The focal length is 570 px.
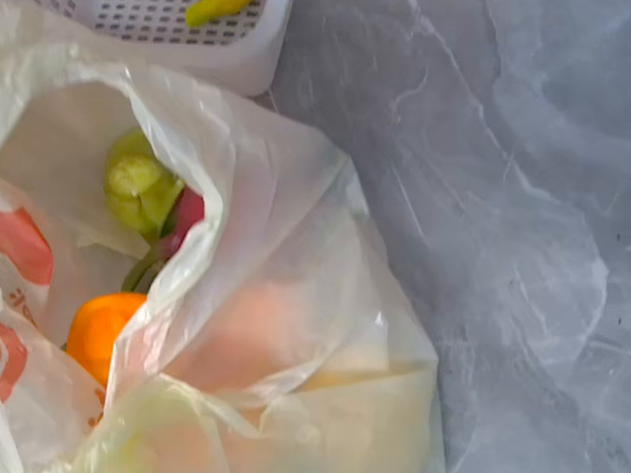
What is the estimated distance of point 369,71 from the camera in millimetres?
459

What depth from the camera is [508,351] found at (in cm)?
37.5

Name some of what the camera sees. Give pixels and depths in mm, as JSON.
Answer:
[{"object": "green fruit", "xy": [137, 179], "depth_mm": 377}]

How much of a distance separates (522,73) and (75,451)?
377 mm

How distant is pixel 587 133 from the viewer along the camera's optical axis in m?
0.412

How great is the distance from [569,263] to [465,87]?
0.142 m

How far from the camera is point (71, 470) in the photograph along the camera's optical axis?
22.9 cm

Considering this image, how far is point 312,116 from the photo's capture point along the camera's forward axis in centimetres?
45.6

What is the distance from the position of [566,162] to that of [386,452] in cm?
23.1

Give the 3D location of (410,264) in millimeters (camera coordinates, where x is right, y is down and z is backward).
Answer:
(65, 19, -405)

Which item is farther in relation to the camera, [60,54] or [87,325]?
[87,325]

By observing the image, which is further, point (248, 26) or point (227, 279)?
point (248, 26)

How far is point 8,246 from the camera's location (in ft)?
0.918

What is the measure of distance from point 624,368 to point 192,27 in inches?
15.93

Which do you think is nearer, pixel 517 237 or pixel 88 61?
pixel 88 61

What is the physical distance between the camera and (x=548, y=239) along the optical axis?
0.394 metres

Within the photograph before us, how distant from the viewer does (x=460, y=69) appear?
445 mm

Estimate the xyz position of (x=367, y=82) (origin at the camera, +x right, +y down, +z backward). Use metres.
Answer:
(0.039, -0.111, -0.456)
